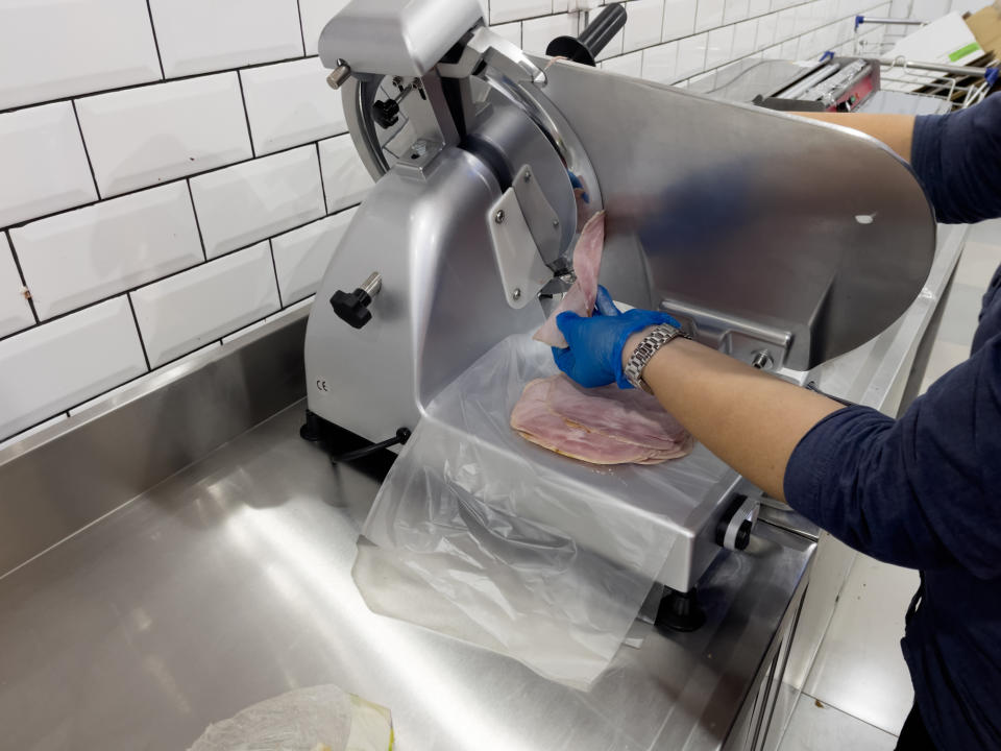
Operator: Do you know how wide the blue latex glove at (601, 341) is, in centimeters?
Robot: 9.4 centimeters.
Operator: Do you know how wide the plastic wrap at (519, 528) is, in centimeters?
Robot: 28.2 centimeters.
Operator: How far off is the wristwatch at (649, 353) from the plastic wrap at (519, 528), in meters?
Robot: 0.216 meters.
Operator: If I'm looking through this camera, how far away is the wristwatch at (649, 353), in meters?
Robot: 0.946 meters.
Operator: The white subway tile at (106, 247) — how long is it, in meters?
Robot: 0.186 meters.
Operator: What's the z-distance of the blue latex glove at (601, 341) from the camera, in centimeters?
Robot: 98.1 centimeters.
